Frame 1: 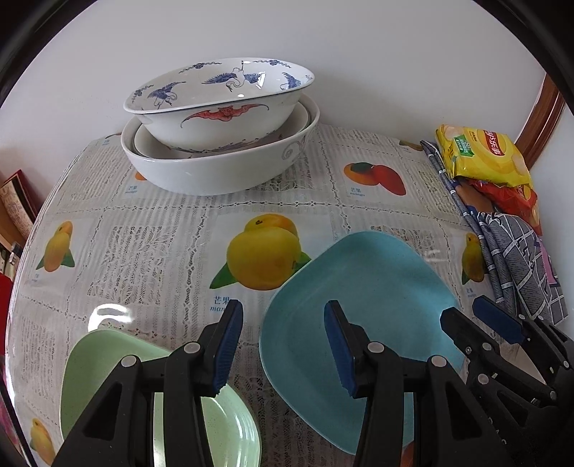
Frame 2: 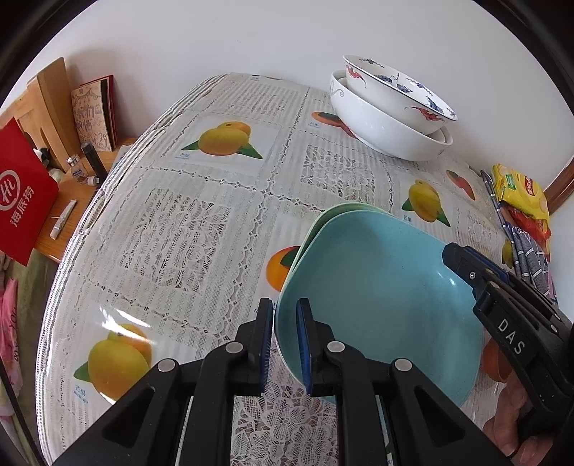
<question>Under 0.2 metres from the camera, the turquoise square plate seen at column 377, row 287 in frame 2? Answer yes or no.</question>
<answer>yes</answer>
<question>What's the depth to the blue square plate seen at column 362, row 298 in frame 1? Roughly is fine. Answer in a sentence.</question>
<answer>The camera is separated from the blue square plate seen at column 362, row 298 in frame 1 by 0.15 metres.</answer>
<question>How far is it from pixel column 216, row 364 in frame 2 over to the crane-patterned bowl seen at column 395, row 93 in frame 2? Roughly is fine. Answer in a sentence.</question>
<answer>The Euclidean distance from pixel column 216, row 364 in frame 2 to the crane-patterned bowl seen at column 395, row 93 in frame 2 measures 0.27 metres.</answer>
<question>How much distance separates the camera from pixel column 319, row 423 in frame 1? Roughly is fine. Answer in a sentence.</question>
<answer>The picture puts pixel column 319, row 423 in frame 1 at a depth of 0.10 metres.</answer>
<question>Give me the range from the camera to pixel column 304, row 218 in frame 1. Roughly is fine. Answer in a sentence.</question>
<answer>Pixel column 304, row 218 in frame 1 is at a depth of 0.19 metres.</answer>
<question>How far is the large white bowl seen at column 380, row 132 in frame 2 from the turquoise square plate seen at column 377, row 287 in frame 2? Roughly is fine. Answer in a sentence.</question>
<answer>In the real scene, the large white bowl seen at column 380, row 132 in frame 2 and the turquoise square plate seen at column 377, row 287 in frame 2 are separated by 0.18 metres, point to point.</answer>
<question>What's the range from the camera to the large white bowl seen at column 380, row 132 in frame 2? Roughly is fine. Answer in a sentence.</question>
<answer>Looking through the camera, the large white bowl seen at column 380, row 132 in frame 2 is about 0.21 metres away.</answer>
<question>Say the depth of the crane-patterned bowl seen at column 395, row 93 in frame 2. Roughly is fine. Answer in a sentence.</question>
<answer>The range from the camera to the crane-patterned bowl seen at column 395, row 93 in frame 2 is 0.17 metres.</answer>
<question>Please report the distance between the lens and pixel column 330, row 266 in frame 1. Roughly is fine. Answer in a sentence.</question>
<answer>The camera is separated from pixel column 330, row 266 in frame 1 by 0.15 metres.</answer>
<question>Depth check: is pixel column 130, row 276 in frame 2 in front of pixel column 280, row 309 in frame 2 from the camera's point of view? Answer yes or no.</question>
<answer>no</answer>
